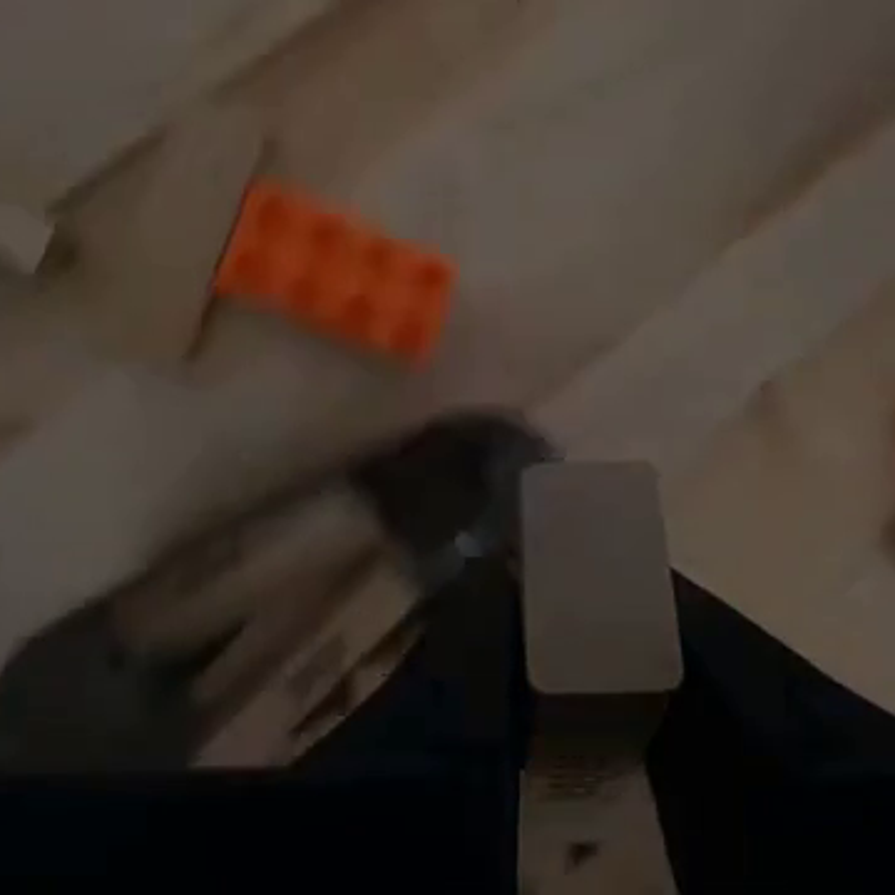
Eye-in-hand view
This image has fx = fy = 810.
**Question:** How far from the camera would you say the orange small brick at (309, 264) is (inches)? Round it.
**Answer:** 9

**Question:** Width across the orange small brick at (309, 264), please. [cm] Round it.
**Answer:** 3

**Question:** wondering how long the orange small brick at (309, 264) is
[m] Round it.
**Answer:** 0.06

